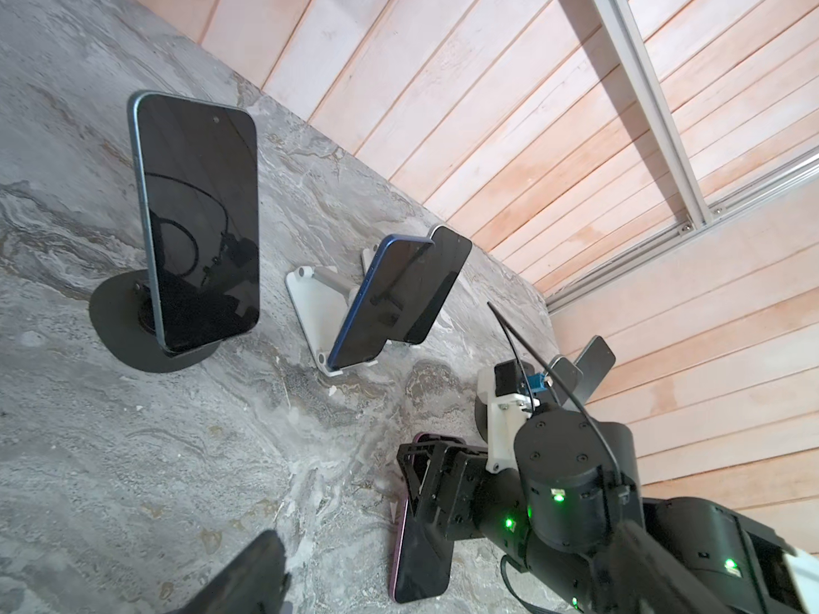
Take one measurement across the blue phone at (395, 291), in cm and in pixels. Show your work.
Actual size: about 14.6 cm
Opposite edges: (363, 362), (422, 236)
Size in the image = sqrt((422 - 363)^2 + (362 - 236)^2) = 139 px
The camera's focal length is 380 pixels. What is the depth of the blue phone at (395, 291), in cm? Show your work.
Depth = focal length * actual size / size in the image = 380 * 14.6 / 139 = 39.9 cm
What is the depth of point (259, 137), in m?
0.46
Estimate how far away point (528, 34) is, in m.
0.49
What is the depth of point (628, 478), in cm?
20.4
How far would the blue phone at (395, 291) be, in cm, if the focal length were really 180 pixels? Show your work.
Depth = focal length * actual size / size in the image = 180 * 14.6 / 139 = 18.9 cm
